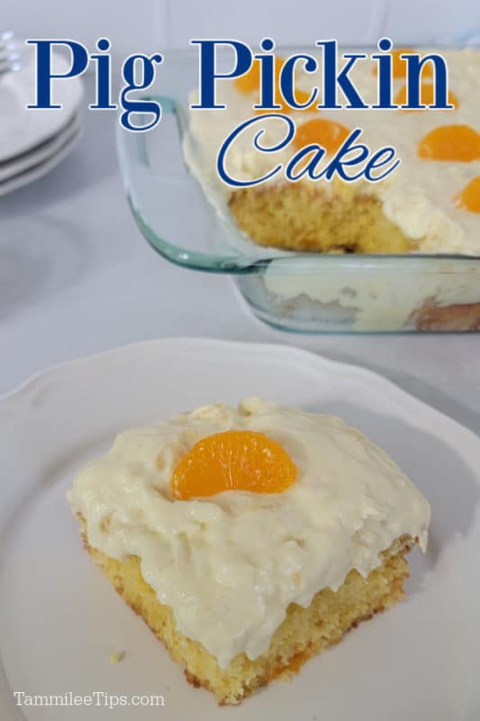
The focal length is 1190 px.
Width across the slice of cake located at <249, 536>, please.
Answer:
3.2 in.
Please report the distance between the lens and the slice of cake located at <249, 536>.
Answer:
12.4 in.
I'm curious how long the mandarin orange segment located at <233, 466> is.
Answer:
1.3 in.
